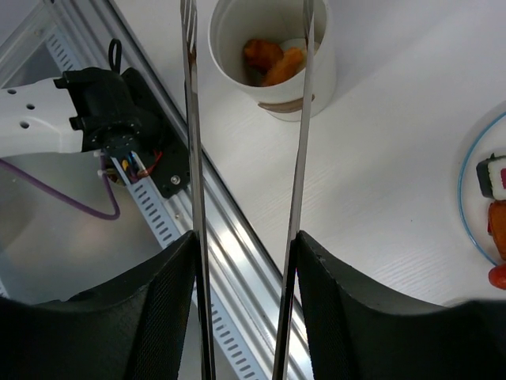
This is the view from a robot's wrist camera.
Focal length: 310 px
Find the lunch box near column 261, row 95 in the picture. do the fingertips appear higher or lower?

Lower.

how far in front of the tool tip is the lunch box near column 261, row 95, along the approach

16.6 cm.

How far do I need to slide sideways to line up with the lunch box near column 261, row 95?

Right: 1.2 cm.

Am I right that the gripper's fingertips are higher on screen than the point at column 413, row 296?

Yes.

